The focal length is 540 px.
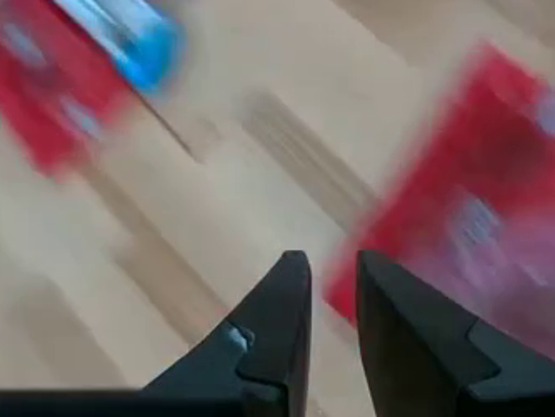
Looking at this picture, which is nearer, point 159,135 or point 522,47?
point 522,47

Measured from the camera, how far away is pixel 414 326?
73mm

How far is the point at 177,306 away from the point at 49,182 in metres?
0.09

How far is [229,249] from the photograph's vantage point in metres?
0.23

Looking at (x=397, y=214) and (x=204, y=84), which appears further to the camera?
(x=204, y=84)

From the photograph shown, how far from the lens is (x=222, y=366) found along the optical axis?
0.205 feet

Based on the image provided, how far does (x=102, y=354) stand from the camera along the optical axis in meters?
0.24

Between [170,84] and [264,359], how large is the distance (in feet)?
0.64

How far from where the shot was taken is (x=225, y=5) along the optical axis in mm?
232

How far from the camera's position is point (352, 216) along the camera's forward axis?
209 millimetres

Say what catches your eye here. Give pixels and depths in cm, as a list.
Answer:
- red wrapper (510, 175): 18.6 cm

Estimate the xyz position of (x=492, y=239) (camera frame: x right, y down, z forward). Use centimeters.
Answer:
(7.4, 1.1, 18.6)

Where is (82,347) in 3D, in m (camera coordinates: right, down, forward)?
(-0.087, 0.062, 0.246)

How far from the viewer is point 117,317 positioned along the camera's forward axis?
241 millimetres

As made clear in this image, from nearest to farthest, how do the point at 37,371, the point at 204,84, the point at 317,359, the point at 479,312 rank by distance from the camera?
the point at 479,312, the point at 317,359, the point at 204,84, the point at 37,371

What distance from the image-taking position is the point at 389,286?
0.09 m

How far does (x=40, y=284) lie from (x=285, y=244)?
121 mm

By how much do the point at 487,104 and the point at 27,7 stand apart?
8.54 inches
